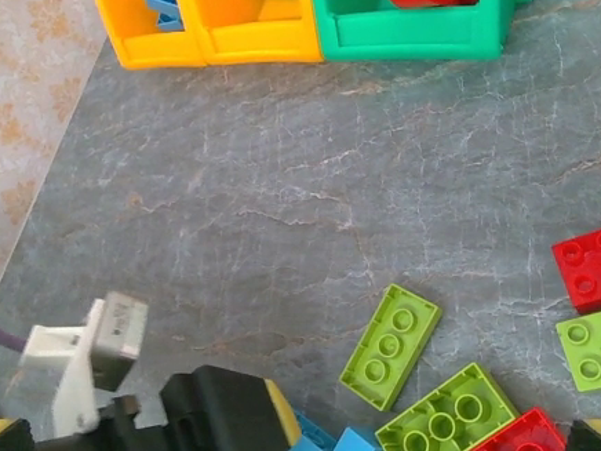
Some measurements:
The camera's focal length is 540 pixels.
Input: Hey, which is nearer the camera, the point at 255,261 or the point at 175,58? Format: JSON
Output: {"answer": "point at 255,261"}
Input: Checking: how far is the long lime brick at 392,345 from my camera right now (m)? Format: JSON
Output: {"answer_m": 0.300}
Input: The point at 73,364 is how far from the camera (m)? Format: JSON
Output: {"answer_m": 0.266}
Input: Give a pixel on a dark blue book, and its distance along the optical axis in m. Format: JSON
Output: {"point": null, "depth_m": null}
